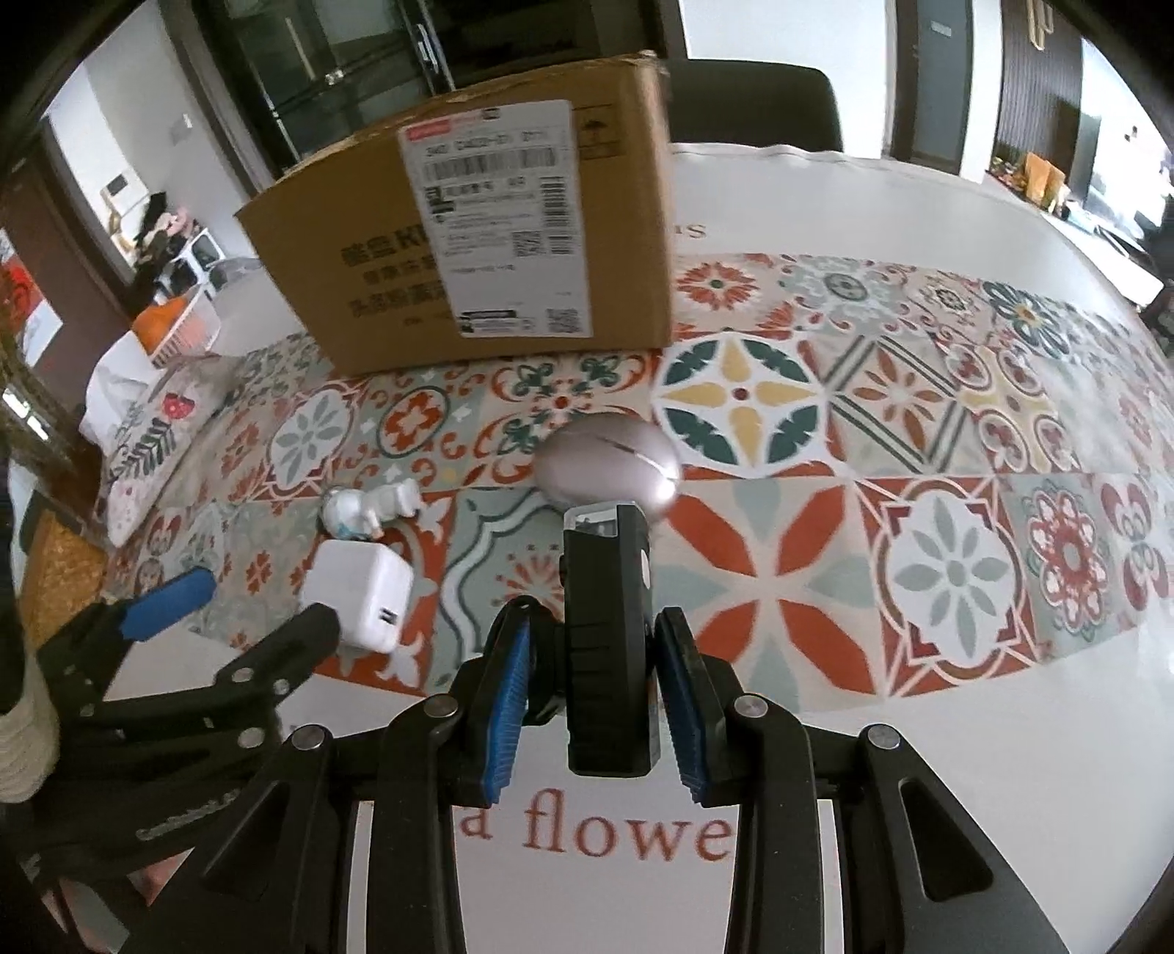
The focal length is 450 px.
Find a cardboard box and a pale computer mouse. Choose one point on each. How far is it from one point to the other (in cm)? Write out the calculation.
Cardboard box: pixel (340, 236), depth ≈ 17.2 cm
Pale computer mouse: pixel (596, 459), depth ≈ 17.6 cm
Gap across the image ≈ 17.5 cm
Depth gap = 17.6 - 17.2 = 0.4 cm
Distance = sqrt(gap across the image^2 + depth gap^2) = sqrt(17.5^2 + 0.4^2) = 17.5 cm
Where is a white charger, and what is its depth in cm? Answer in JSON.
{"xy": [365, 581], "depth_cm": 16.7}
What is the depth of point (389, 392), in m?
0.266
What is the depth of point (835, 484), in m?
0.180
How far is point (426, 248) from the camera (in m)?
0.182
